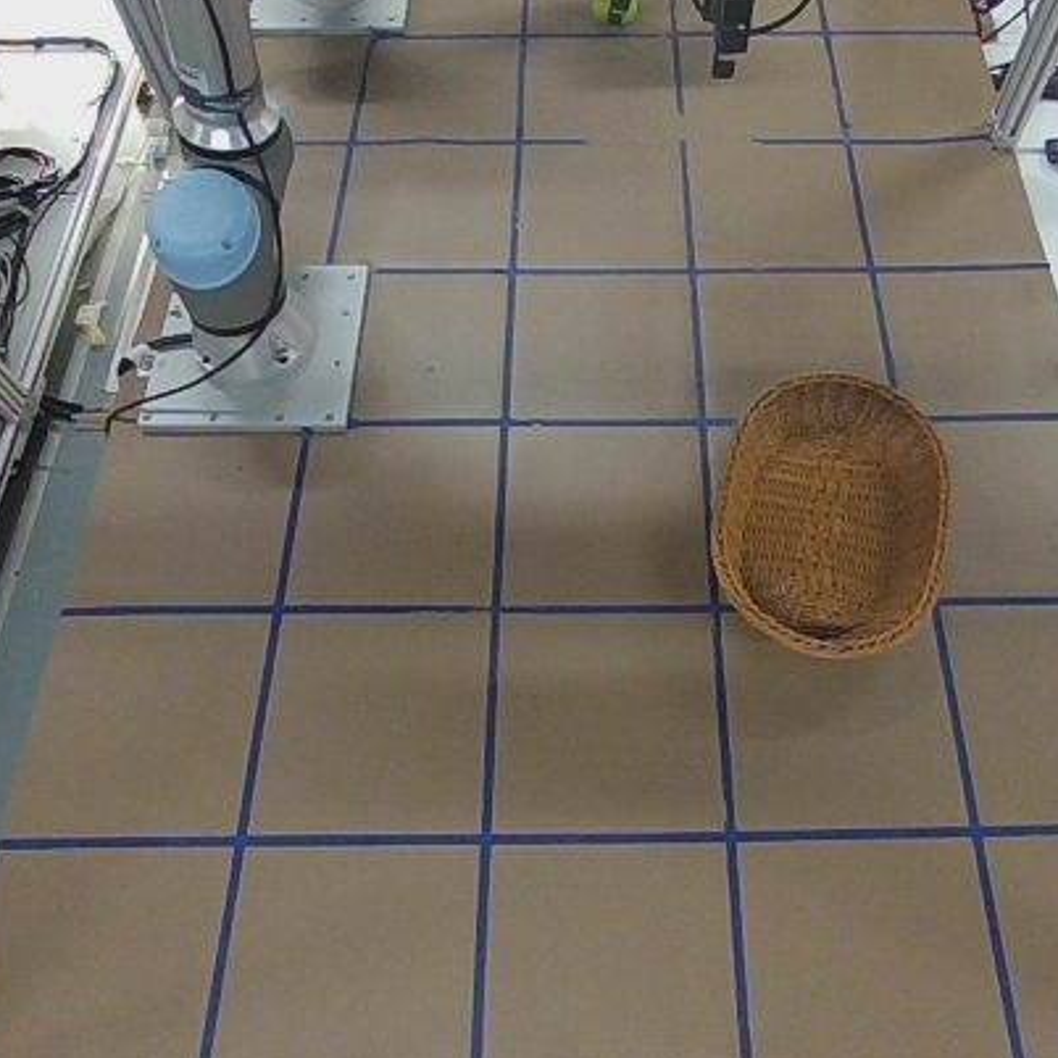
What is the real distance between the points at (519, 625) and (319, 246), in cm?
61.9
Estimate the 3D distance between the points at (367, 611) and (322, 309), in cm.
42.1
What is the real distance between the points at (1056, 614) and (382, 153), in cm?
107.4
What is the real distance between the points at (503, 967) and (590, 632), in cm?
33.1
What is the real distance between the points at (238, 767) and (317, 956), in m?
0.200
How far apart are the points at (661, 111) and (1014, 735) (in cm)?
98.7
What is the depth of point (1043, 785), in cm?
96.6
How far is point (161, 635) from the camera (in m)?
1.054
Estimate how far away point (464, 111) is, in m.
1.455
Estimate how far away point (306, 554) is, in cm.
109.6
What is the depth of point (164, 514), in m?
1.122
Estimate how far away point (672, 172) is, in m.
1.394
